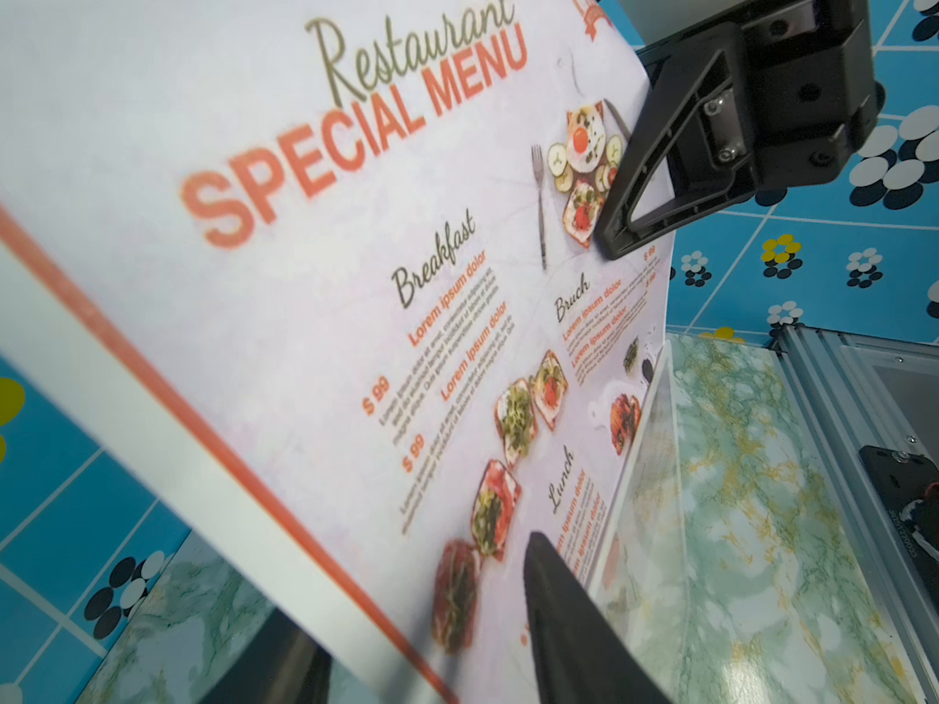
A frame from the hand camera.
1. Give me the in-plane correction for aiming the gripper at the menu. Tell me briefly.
Just 2.1 centimetres left and 7.8 centimetres up.
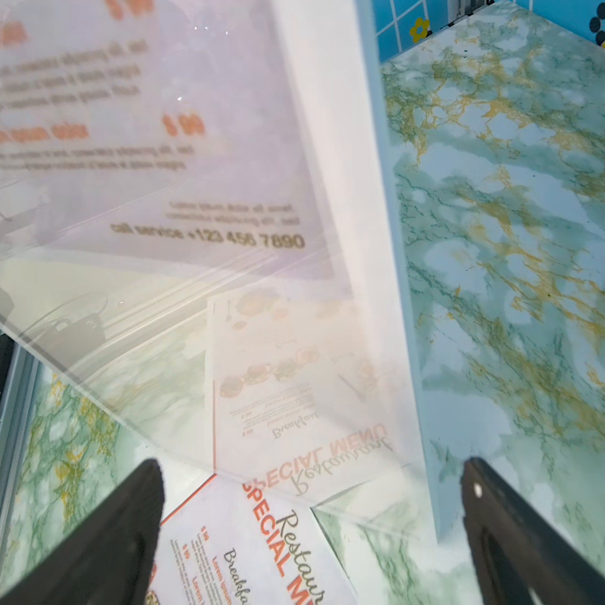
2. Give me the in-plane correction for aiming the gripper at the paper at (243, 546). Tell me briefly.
Just 4.2 centimetres left and 18.6 centimetres down.
